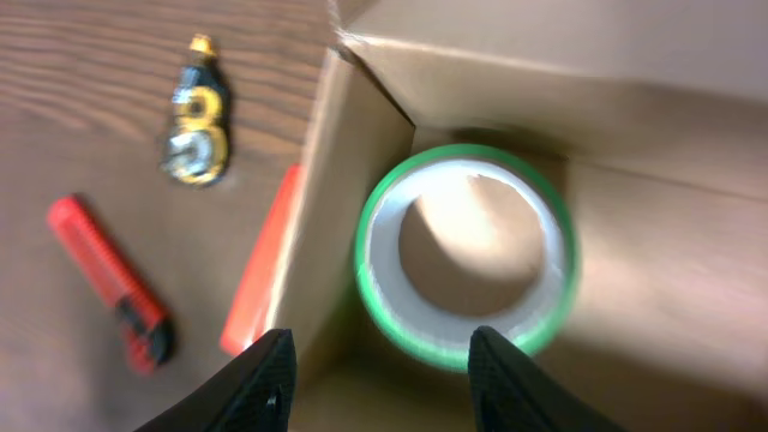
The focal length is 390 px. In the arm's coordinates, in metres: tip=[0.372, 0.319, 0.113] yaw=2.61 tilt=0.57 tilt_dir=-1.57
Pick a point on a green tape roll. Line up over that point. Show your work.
Green tape roll: at (425, 330)
Spot straight below the gripper: (449, 293)
Error right in the picture ≈ -0.004 m
Error up in the picture ≈ -0.011 m
Picture right, in the arm's axes = (cos(yaw), sin(yaw)) = (cos(2.61), sin(2.61)) = (-0.862, 0.507)
Picture up, in the arm's axes = (-sin(yaw), cos(yaw)) = (-0.507, -0.862)
Move = error right × picture right + error up × picture up = -0.004 × (-0.862, 0.507) + (-0.011) × (-0.507, -0.862) = (0.009, 0.007) m
Goal = tip + move = (0.372, 0.319) + (0.009, 0.007) = (0.381, 0.326) m
Length of the move = √(0.009² + 0.007²) = 0.011 m
Lined up to begin with (within 0.02 m)? 0.011 < 0.02, so yes
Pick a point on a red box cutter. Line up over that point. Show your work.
Red box cutter: at (126, 298)
Spot straight below the gripper: (449, 293)
Error right in the picture ≈ -0.215 m
Error up in the picture ≈ -0.014 m
Picture right, in the arm's axes = (cos(yaw), sin(yaw)) = (cos(2.61), sin(2.61)) = (-0.862, 0.507)
Picture up, in the arm's axes = (-sin(yaw), cos(yaw)) = (-0.507, -0.862)
Move = error right × picture right + error up × picture up = -0.215 × (-0.862, 0.507) + (-0.014) × (-0.507, -0.862) = (0.192, -0.097) m
Goal = tip + move = (0.372, 0.319) + (0.192, -0.097) = (0.564, 0.222) m
Length of the move = √(0.192² + (-0.097)²) = 0.215 m
Lined up to begin with (within 0.02 m)? 0.215 ≥ 0.02, so no
